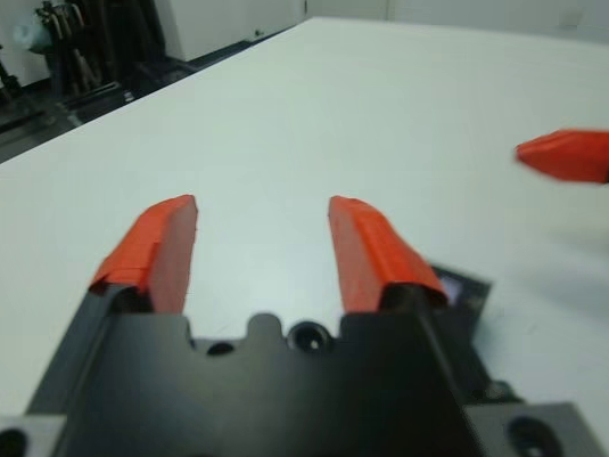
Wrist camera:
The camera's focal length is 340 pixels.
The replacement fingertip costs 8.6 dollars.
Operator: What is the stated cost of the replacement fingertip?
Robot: The replacement fingertip costs 8.6 dollars.
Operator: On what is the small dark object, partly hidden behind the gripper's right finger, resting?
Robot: On the white tabletop
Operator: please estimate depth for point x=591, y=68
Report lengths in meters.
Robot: I'd estimate 0.476 meters.
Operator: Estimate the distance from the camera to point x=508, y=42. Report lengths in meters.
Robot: Point x=508, y=42 sits about 0.563 meters away.
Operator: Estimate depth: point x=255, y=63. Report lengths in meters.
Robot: The camera is 0.607 meters from point x=255, y=63.
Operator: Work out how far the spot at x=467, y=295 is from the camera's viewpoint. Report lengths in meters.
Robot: Somewhere near 0.218 meters.
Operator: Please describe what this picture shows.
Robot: The picture shows a dark gripper with orange fingertips over a white tabletop, with another orange tip at the right edge, a small dark object partly hidden behind a finger, and dark equipment in the background.
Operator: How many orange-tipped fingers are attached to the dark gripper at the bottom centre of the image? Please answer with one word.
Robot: Two
